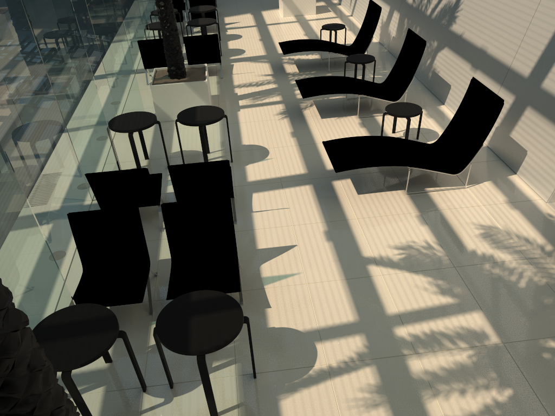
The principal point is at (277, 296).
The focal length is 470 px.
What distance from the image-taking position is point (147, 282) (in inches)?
188

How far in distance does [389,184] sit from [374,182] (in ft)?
0.70

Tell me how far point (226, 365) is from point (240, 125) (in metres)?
5.44

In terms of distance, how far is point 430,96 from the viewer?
8925mm

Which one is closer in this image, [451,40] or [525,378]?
[525,378]

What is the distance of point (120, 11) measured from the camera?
758 centimetres

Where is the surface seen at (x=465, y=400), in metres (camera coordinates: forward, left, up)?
(3.91, -1.55, -0.87)

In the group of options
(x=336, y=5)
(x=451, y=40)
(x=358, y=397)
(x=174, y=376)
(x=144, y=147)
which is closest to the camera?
(x=358, y=397)

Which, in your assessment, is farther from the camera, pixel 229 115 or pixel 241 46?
pixel 241 46

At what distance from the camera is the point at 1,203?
3.47 metres

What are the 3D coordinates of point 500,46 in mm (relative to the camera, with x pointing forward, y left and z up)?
(7101, -3352, 3753)

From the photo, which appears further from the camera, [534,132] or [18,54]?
[534,132]

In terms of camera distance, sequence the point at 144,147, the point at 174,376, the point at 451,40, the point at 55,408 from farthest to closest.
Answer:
the point at 451,40
the point at 144,147
the point at 174,376
the point at 55,408

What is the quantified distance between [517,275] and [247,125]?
5302mm

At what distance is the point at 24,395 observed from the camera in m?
1.30

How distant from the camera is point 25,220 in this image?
11.7ft

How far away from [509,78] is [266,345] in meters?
5.57

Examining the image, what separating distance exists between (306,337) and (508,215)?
3251 mm

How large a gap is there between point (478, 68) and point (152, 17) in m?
9.05

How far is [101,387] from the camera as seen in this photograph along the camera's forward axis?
4.19 meters

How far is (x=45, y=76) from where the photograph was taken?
5.44 metres

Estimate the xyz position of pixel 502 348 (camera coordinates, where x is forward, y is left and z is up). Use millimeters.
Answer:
(4305, -2052, -475)

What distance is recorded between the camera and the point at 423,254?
5373mm
